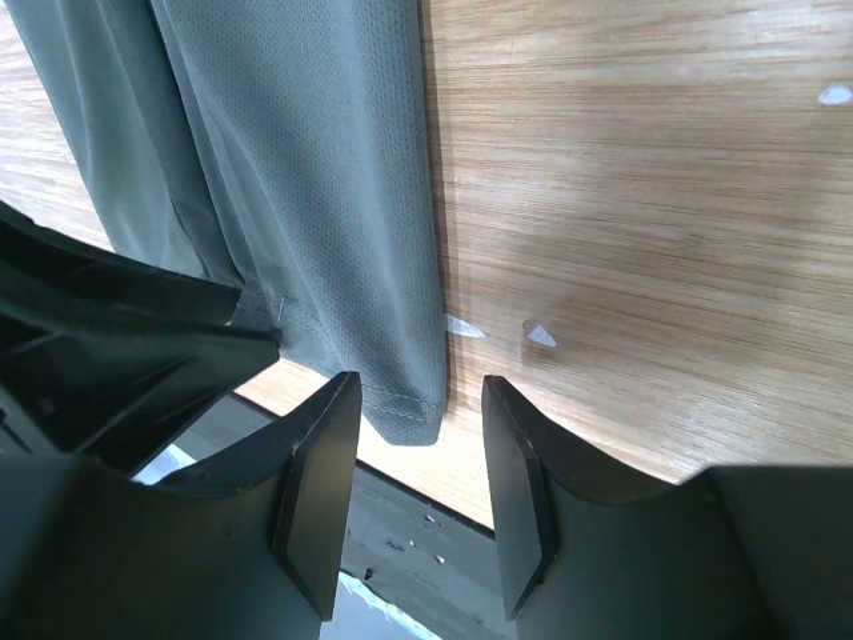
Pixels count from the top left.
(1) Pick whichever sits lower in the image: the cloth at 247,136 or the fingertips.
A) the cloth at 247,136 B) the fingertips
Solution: B
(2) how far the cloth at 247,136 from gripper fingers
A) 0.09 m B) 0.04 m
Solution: A
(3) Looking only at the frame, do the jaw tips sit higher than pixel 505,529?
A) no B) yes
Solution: B
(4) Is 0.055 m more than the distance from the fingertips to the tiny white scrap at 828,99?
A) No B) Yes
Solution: A
